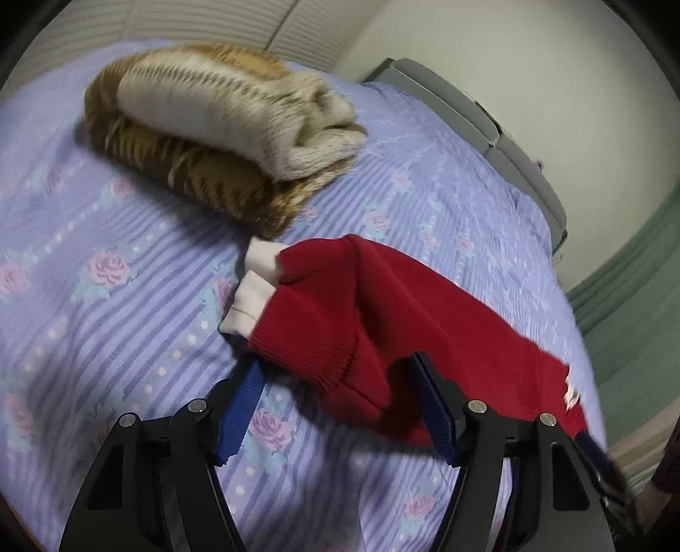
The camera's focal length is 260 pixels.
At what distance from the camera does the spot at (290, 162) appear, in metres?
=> Approx. 0.10 meters
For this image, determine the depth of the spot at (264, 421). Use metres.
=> Approx. 0.09 meters
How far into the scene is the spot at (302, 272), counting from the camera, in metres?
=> Approx. 0.12 meters
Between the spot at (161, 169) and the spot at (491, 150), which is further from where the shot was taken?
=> The spot at (491, 150)
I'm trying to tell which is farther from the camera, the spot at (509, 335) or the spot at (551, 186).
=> The spot at (551, 186)
